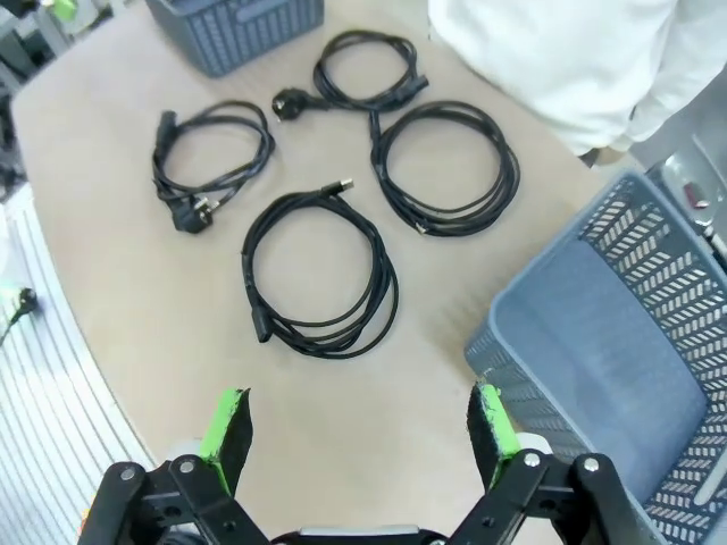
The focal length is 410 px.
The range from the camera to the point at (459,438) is 36.3 cm.
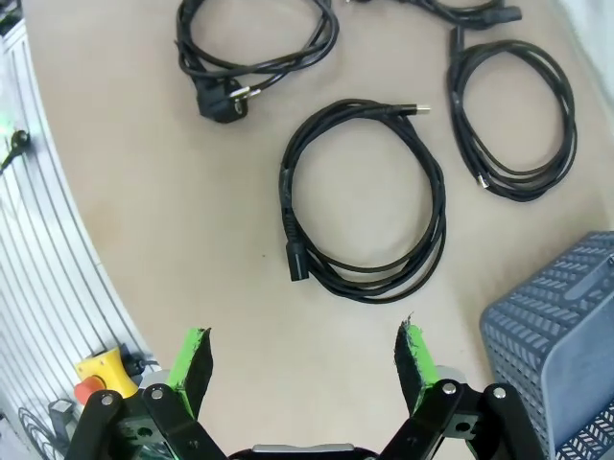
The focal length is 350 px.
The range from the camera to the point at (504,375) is 28.2 cm.
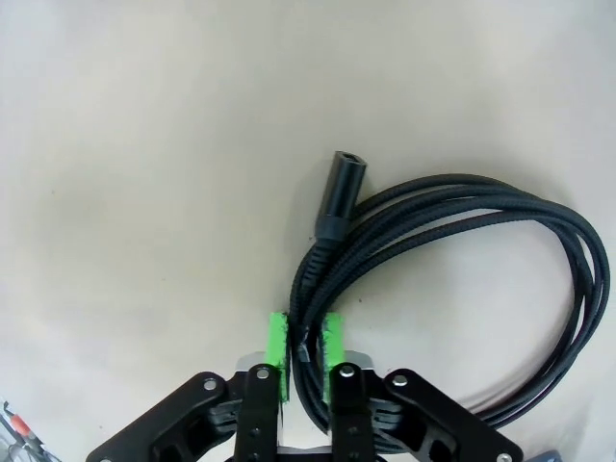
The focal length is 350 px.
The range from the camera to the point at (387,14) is 11.2 cm.
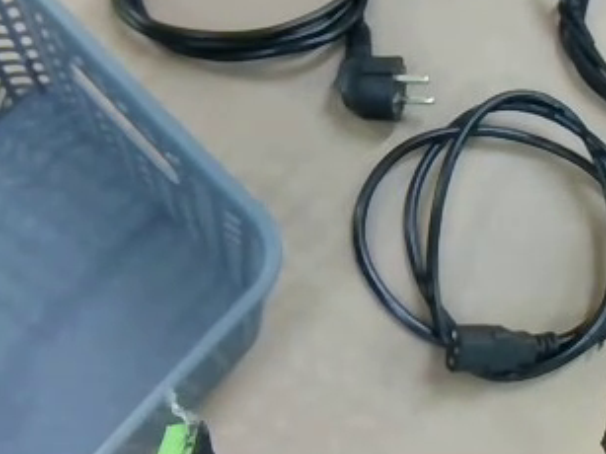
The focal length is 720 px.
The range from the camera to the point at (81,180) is 39.3 cm.
